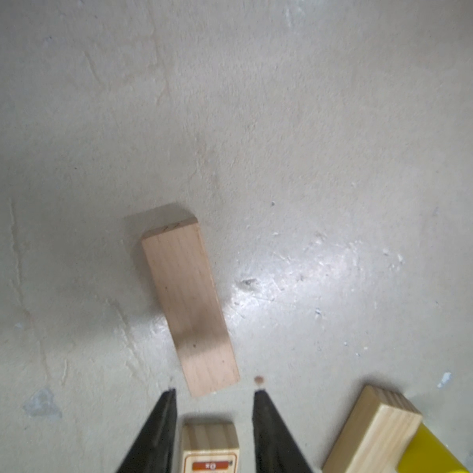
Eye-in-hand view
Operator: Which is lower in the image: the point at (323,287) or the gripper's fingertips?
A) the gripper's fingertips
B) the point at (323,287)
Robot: A
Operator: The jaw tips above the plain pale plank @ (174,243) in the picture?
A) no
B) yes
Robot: A
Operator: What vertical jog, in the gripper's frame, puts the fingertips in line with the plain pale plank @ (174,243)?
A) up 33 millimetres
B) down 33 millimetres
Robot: A
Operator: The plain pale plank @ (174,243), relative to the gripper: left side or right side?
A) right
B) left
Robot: B
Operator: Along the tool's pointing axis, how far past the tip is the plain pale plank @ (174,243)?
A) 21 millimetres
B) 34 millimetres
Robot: B
